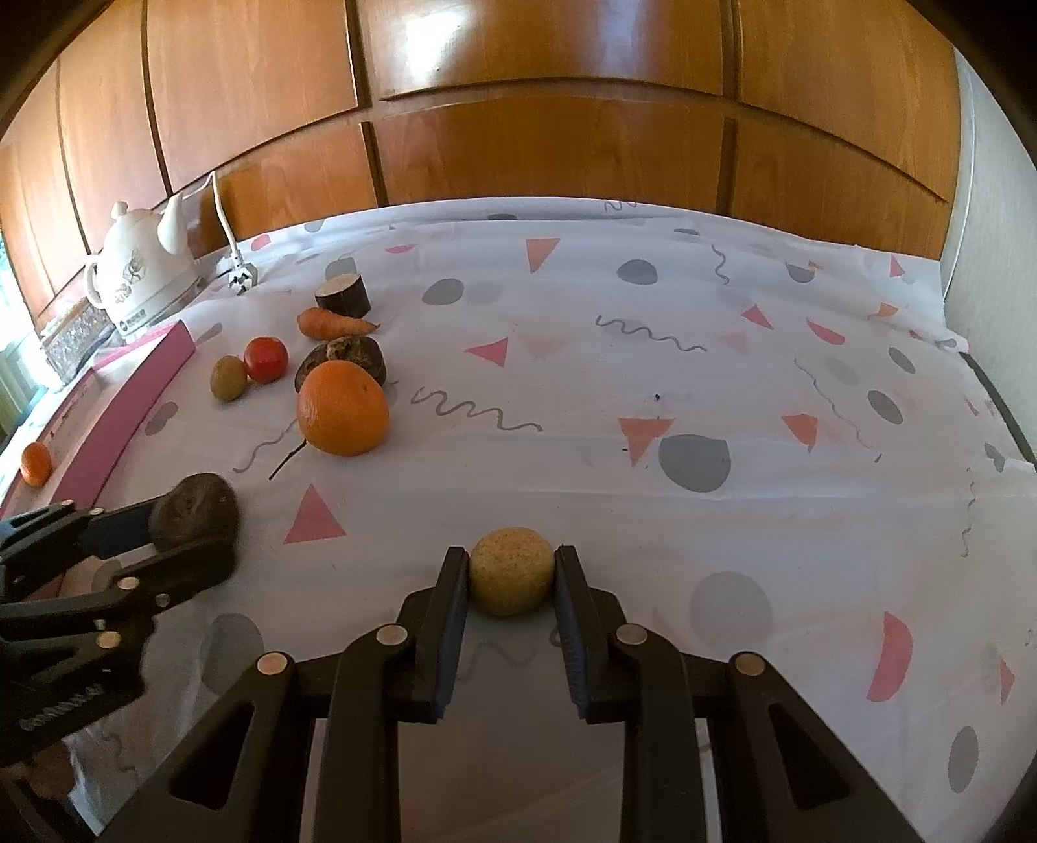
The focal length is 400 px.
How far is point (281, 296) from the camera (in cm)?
28.2
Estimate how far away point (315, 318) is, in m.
0.229
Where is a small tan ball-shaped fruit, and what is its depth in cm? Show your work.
Position in the image: (512, 560)
Endpoints: (511, 527), (511, 615)
Size in pixels = 615 - 527 = 88 px
Actual size ~ 2.6 cm
Distance = focal length * actual size / size in pixels = 400 * 2.6 / 88 = 11.8 cm
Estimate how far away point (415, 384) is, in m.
0.196
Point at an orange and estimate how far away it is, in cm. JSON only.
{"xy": [340, 405], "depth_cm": 14.4}
